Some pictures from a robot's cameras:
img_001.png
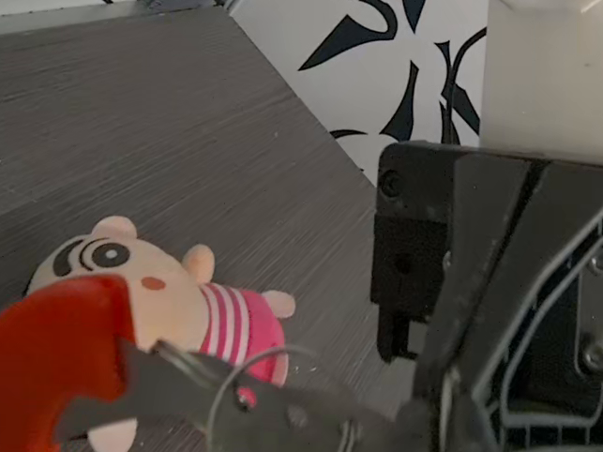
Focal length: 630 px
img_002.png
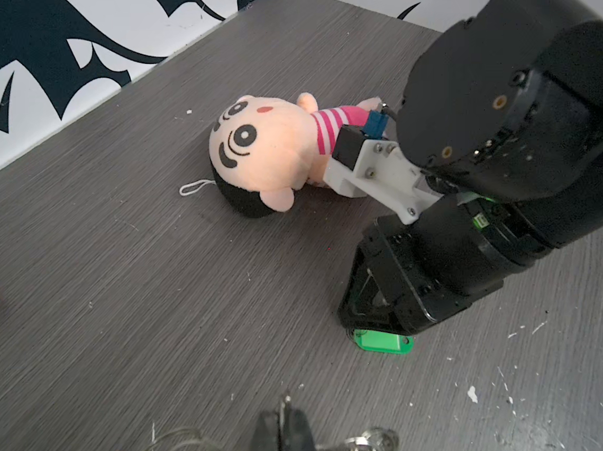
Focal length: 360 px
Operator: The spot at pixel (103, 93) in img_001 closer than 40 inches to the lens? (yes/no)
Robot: Yes.
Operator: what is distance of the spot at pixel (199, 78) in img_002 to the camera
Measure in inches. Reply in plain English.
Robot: The spot at pixel (199, 78) in img_002 is at a depth of 20.1 inches.
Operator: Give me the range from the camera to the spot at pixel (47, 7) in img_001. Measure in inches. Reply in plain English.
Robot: The spot at pixel (47, 7) in img_001 sits 26.7 inches from the camera.
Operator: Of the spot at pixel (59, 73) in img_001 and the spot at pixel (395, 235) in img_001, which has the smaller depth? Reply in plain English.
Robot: Of the two, the spot at pixel (59, 73) in img_001 and the spot at pixel (395, 235) in img_001, the one nearest the camera is the spot at pixel (395, 235) in img_001.
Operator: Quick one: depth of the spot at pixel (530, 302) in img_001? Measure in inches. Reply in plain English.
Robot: From where the picture was taken, the spot at pixel (530, 302) in img_001 is about 4.7 inches away.
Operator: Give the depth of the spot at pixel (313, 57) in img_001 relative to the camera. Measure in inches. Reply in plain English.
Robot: The camera is separated from the spot at pixel (313, 57) in img_001 by 34.9 inches.
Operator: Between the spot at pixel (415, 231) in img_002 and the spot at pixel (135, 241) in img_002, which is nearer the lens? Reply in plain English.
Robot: Between the spot at pixel (135, 241) in img_002 and the spot at pixel (415, 231) in img_002, the lens is nearest to the spot at pixel (415, 231) in img_002.
